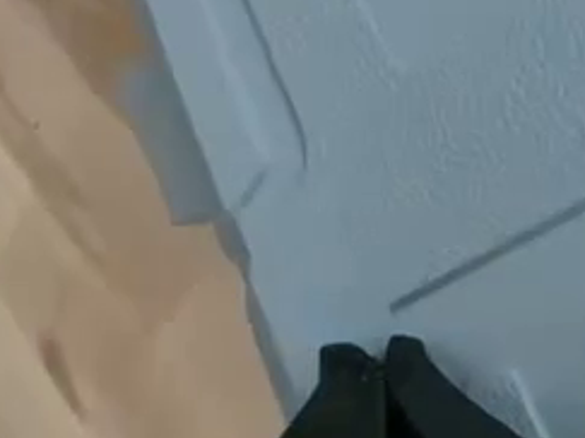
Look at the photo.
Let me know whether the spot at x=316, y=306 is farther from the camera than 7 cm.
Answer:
Yes
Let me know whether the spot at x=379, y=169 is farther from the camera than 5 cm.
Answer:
Yes
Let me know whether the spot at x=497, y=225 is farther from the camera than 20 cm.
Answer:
No
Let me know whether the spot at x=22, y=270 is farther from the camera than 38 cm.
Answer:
No
